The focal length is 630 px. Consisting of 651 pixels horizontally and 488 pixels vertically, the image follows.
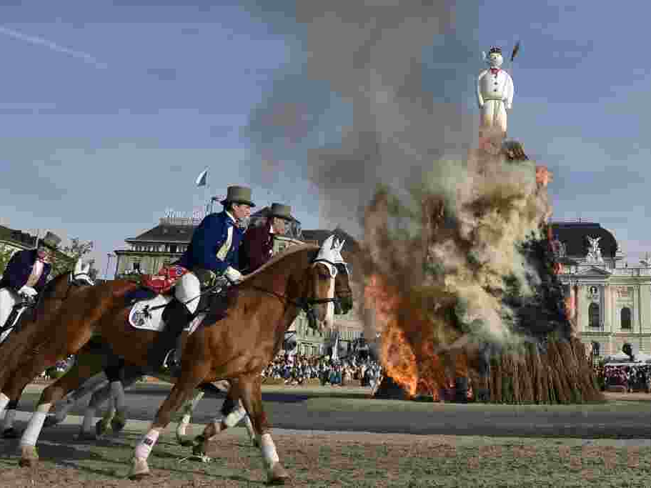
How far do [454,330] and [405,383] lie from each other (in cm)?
264

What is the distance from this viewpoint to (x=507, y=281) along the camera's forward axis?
22.2 meters

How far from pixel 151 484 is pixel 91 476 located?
2.64ft

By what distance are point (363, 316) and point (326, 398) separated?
125 inches

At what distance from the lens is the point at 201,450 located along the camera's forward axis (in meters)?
8.60

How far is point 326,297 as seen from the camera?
25.4 feet

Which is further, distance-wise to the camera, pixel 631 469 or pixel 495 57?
pixel 495 57

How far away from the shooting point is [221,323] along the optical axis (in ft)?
25.2

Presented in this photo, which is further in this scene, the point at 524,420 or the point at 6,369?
the point at 524,420

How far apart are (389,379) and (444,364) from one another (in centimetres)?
244

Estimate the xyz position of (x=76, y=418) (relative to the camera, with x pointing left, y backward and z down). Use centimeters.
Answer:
(560, -1406, 391)

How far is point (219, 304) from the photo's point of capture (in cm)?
799

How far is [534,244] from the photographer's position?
79.2 feet

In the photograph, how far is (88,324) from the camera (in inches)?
329

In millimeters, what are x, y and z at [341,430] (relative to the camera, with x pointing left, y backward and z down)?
(-333, -13317, 3948)

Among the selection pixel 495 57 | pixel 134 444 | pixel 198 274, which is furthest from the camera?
pixel 495 57

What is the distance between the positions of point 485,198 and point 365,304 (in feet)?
18.7

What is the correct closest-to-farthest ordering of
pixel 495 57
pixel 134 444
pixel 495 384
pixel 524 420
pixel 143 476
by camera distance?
pixel 143 476, pixel 134 444, pixel 524 420, pixel 495 384, pixel 495 57

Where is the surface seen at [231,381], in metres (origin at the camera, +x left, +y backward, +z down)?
(1.15, -7.69, 1.68)

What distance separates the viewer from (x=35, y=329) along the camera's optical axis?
10.1m

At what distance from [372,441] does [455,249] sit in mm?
11913

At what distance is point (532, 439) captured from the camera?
39.0ft

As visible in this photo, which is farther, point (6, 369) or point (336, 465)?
point (6, 369)
